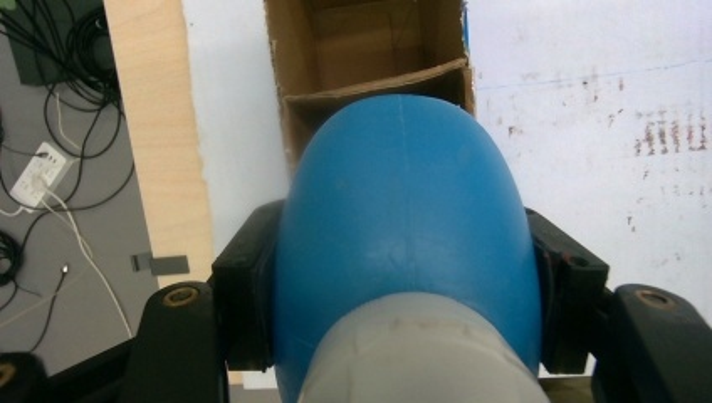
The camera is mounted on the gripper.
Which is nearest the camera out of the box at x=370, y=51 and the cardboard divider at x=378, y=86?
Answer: the cardboard divider
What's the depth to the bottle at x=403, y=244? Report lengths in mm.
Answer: approximately 70 mm
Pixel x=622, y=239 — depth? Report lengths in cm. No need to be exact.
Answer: approximately 35 cm
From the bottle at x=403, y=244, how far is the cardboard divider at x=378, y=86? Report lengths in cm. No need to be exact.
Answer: approximately 13 cm
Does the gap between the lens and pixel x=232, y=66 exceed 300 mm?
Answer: yes
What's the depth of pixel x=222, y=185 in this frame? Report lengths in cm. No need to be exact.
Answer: approximately 38 cm
